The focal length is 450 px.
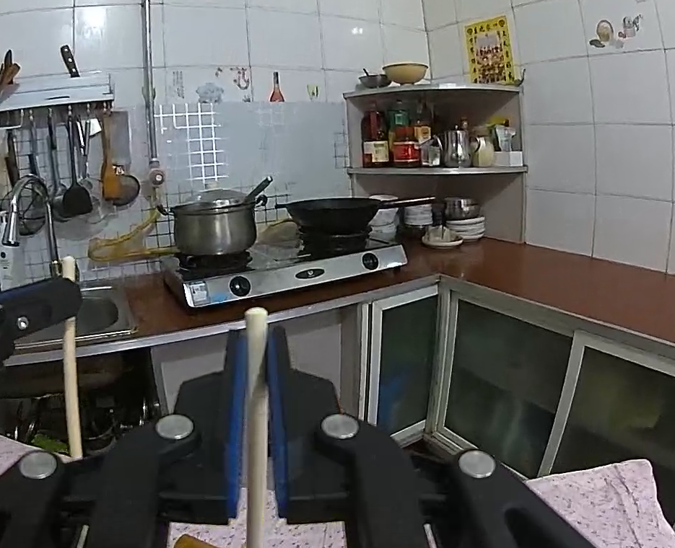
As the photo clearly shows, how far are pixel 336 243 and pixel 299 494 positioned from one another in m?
1.369

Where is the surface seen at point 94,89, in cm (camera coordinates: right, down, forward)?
(-78.0, -59.8, 120.1)

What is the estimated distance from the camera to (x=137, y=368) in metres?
1.108

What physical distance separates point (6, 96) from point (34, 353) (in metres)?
0.875

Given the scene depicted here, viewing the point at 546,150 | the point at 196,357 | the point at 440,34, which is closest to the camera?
the point at 196,357

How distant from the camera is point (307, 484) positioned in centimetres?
6.9

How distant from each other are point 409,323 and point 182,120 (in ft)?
3.454

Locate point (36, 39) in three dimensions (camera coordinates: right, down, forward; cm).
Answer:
(-99.4, -79.0, 109.1)

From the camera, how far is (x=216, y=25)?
4.695ft

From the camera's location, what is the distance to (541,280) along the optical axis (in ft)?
4.330

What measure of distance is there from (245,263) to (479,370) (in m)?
0.847

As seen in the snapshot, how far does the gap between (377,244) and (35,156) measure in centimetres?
117.4

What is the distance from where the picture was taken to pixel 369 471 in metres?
0.067

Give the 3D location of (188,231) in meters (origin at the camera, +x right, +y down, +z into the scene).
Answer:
(-0.420, -0.117, 1.208)

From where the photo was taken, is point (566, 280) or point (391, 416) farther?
point (391, 416)

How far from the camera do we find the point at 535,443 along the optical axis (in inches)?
47.94

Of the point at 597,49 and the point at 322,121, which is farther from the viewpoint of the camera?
the point at 322,121

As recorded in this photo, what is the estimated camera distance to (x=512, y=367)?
1.305 metres

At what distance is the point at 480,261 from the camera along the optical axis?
1.570m

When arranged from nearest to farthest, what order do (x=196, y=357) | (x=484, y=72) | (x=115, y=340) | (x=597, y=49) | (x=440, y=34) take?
(x=115, y=340) < (x=196, y=357) < (x=597, y=49) < (x=484, y=72) < (x=440, y=34)

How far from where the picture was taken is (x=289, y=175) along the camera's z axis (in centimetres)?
173.4

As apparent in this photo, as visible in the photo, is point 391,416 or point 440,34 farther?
point 440,34

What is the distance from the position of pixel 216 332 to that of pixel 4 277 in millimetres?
797
